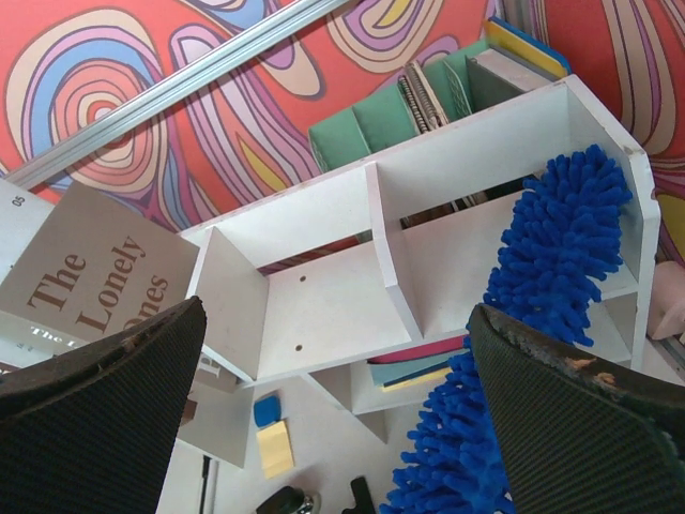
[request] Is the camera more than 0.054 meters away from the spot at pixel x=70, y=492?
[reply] yes
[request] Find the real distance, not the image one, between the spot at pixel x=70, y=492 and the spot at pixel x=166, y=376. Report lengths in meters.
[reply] approximately 0.040 meters
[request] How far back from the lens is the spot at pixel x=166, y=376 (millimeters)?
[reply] approximately 117 millimeters
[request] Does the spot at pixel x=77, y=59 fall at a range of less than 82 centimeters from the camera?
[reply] yes
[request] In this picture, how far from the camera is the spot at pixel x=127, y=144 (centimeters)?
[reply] approximately 69.0 centimeters
